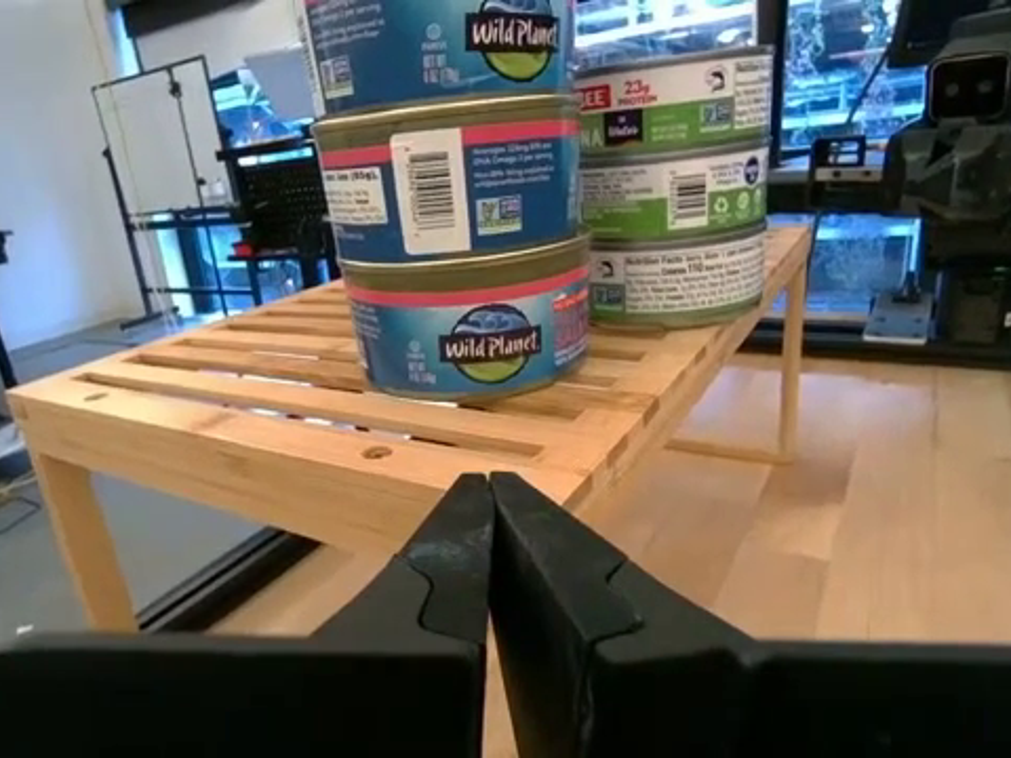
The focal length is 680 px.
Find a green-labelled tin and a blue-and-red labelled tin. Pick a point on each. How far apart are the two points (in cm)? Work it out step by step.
Green-labelled tin: at (683, 196), depth ≈ 23.7 cm
Blue-and-red labelled tin: at (449, 175), depth ≈ 18.7 cm
Offset in the image plane ≈ 8.4 cm
Depth offset = 23.7 - 18.7 = 5.0 cm
Total distance = √(offset in the image plane² + depth offset²) = √(8.4² + 5.0²) = 9.8 cm
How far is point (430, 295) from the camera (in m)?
0.201
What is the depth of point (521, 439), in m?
0.183
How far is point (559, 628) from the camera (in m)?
0.067
